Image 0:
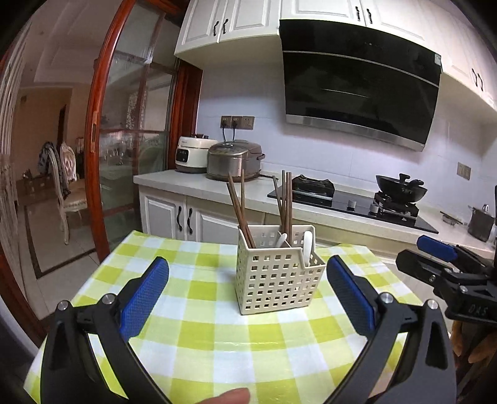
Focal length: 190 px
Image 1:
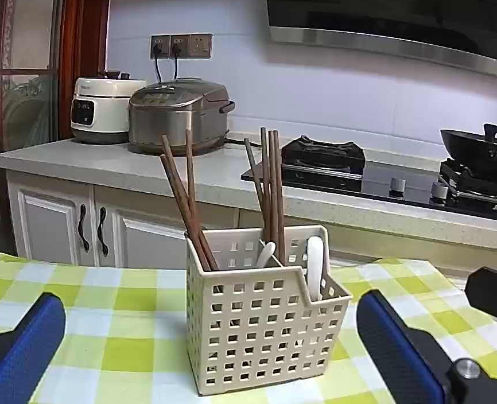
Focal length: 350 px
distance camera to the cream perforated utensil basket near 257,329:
30 cm
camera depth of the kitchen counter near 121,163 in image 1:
86 cm
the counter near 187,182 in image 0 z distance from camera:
90 cm
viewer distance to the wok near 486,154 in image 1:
72 cm
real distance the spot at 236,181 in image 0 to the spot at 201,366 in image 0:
88 cm
